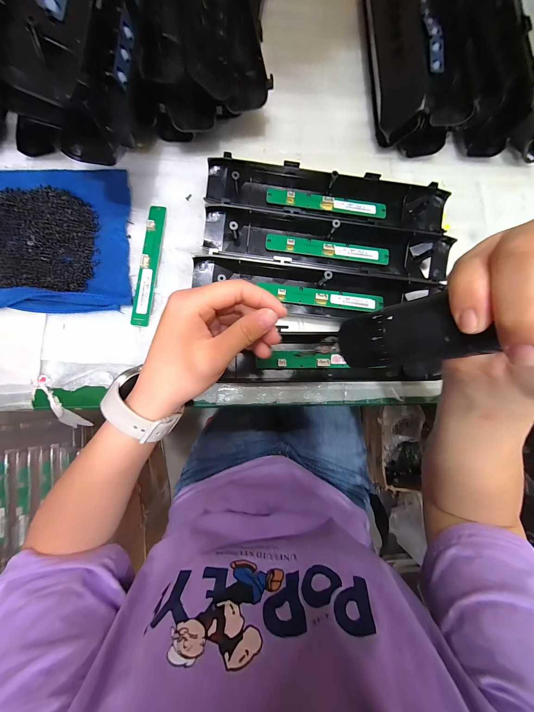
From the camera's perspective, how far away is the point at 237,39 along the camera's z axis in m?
0.276

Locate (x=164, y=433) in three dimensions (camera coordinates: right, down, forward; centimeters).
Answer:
(-8.1, 6.0, 20.6)

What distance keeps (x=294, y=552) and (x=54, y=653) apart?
0.187 metres

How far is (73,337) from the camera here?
271mm

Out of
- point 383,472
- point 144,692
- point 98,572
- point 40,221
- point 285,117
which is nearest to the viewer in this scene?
point 144,692

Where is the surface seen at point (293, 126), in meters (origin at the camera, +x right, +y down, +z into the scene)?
(0.033, -0.287, 0.328)

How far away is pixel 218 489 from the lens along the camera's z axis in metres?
0.371

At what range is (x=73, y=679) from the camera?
17.0 cm

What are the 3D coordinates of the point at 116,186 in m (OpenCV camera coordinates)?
(-0.168, -0.189, 0.293)

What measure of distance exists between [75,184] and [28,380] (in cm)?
21.6

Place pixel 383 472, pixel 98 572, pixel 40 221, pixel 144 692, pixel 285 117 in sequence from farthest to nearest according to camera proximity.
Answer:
pixel 383 472, pixel 285 117, pixel 40 221, pixel 98 572, pixel 144 692

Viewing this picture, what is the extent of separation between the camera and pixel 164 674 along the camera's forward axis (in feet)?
0.540

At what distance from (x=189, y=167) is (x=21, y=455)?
21.66 inches

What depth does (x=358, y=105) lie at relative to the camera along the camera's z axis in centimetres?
33.3

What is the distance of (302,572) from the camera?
22.9cm

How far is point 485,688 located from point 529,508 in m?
0.358

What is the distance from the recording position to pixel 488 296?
104mm

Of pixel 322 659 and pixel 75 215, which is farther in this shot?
pixel 75 215

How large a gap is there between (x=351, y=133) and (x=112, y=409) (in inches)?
16.18

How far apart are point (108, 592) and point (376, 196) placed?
1.583ft

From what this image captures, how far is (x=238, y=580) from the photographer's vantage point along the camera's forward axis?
219 mm

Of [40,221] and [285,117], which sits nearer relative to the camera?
[40,221]

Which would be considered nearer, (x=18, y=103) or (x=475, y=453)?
(x=475, y=453)
